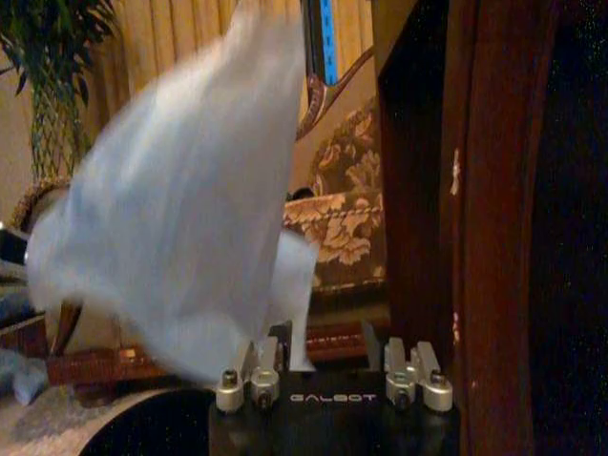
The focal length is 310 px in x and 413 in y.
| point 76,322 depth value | 1067 mm |
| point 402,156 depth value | 594 mm |
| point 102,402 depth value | 1125 mm |
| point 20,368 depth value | 1224 mm |
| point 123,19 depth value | 2409 mm |
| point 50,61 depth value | 1830 mm |
